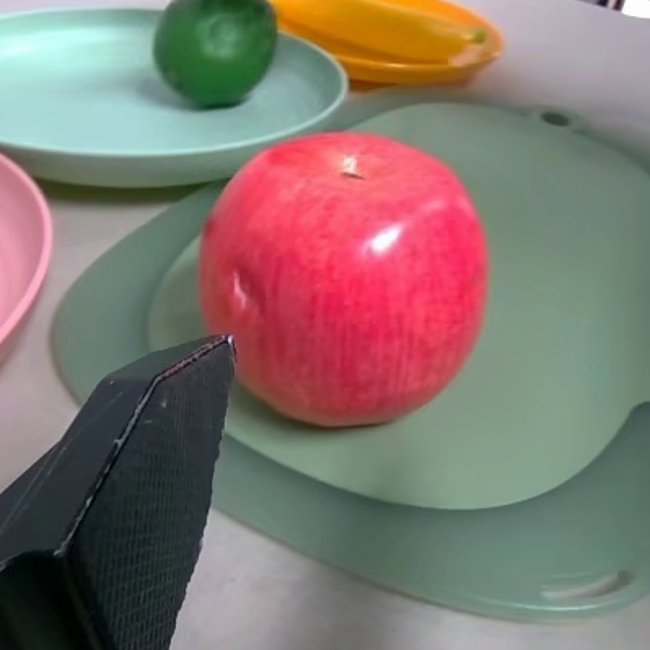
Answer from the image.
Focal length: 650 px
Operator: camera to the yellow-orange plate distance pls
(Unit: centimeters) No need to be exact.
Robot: 37
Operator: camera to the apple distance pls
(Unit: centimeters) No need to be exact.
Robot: 14
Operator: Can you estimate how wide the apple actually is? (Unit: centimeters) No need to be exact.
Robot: 7
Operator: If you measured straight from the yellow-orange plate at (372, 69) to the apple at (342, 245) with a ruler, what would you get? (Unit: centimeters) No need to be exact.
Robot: 26
